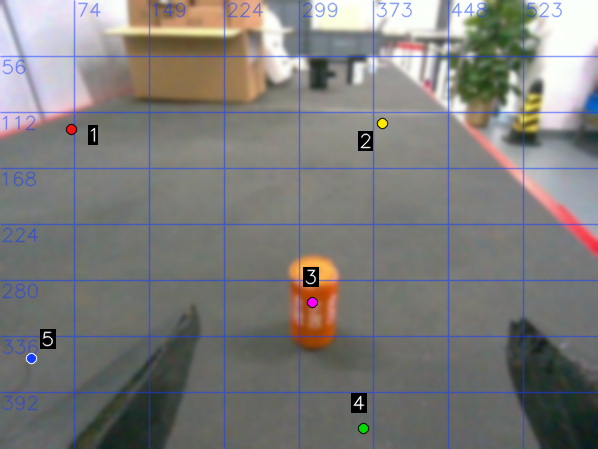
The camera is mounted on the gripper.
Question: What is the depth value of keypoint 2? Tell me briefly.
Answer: About 117 cm from the camera.

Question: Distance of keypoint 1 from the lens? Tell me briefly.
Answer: Maybe 106 cm.

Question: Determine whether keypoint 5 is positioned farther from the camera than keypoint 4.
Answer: Yes.

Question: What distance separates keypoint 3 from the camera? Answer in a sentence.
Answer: It's about 34 cm away.

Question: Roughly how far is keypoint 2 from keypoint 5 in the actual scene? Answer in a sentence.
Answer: It's about 107 cm.

